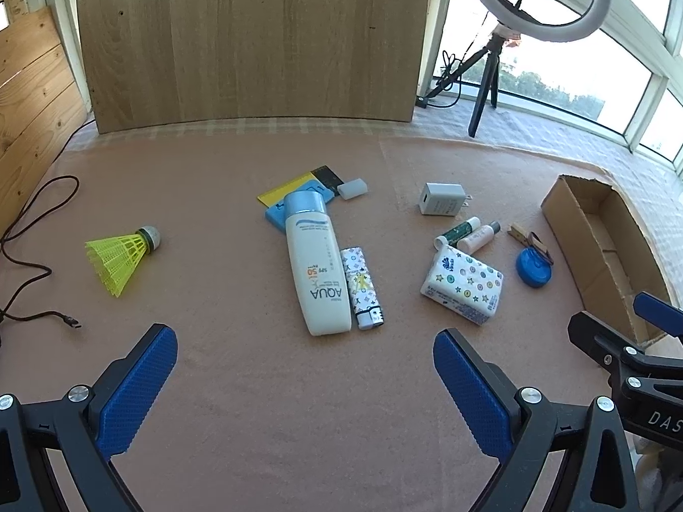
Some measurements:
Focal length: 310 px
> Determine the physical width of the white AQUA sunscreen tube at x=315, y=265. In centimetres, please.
4.5
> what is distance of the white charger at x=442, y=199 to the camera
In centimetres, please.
32.4
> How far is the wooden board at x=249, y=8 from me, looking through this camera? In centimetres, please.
34.8
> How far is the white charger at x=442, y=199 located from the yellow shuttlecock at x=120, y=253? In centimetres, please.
33.9
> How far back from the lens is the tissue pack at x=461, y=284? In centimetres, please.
25.6
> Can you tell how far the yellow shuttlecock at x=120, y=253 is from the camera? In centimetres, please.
25.3
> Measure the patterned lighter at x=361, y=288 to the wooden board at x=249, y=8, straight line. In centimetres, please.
39.7
